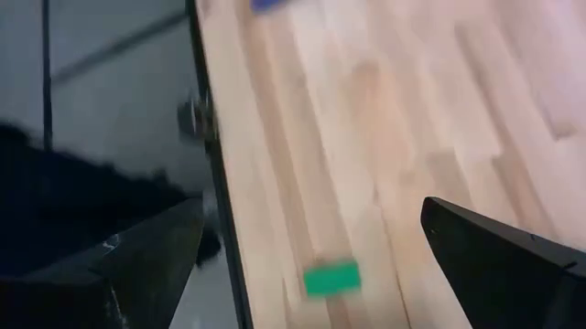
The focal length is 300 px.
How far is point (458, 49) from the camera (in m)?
0.329
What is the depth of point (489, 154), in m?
0.303
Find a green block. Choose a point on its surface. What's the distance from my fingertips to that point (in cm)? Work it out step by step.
Where the fingertips would meet: pixel (320, 213), depth ~ 10.9 cm
Green block: pixel (330, 279), depth ~ 32.6 cm
Ahead = object depth - fingertip depth = 32.6 - 10.9 = 21.7 cm
Right of the fingertips ~ 3.3 cm
Down from the fingertips ~ 11.0 cm
Total distance = sqrt(ahead**2 + right**2 + down**2) = sqrt(21.7**2 + 3.3**2 + 11.0**2) = 24.6 cm
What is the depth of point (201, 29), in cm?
46.6
